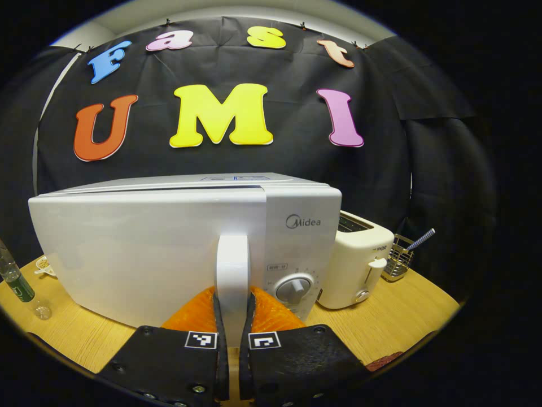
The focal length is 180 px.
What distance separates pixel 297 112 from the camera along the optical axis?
1.924 feet

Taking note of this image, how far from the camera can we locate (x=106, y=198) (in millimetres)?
105

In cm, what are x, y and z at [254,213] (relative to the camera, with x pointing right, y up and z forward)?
(-1.2, -0.8, 13.1)

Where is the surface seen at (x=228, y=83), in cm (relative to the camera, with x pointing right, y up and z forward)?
(-12.8, 50.6, 51.9)

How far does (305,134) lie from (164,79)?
586 millimetres

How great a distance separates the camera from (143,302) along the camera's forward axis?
131mm

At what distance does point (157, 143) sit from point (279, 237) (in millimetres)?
563

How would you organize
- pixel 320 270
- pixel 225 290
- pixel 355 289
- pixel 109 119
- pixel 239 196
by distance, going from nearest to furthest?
pixel 225 290 < pixel 239 196 < pixel 320 270 < pixel 355 289 < pixel 109 119

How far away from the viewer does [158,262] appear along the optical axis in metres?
0.124

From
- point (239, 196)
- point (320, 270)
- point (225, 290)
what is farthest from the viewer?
point (320, 270)

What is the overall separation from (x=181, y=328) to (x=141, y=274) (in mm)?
88

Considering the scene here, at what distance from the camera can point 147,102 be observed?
0.433m

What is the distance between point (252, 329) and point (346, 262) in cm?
18.5

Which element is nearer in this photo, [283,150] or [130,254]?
[130,254]

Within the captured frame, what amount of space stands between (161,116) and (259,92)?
0.365 m

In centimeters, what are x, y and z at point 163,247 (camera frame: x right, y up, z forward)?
(-8.5, -4.1, 12.2)

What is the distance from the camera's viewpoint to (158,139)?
475 millimetres

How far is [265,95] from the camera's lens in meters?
0.559

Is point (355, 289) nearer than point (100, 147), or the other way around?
point (355, 289)

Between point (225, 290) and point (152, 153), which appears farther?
point (152, 153)

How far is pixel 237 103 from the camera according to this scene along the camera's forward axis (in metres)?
0.539

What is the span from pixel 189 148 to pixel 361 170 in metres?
0.634

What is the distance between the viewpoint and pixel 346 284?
0.761 ft
